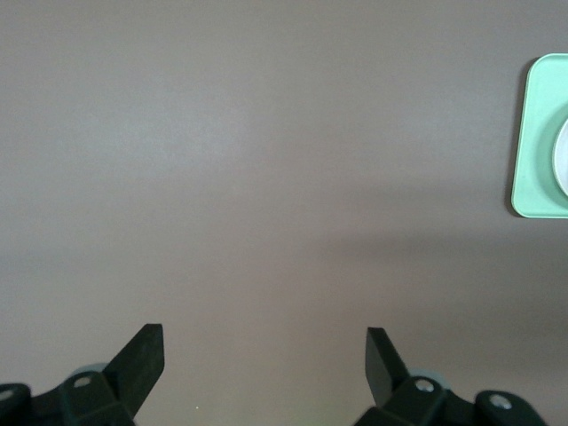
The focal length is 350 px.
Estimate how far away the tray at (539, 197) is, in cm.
58.2
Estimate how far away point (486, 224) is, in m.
0.599
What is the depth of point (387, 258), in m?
0.608
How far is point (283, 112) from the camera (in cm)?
57.1
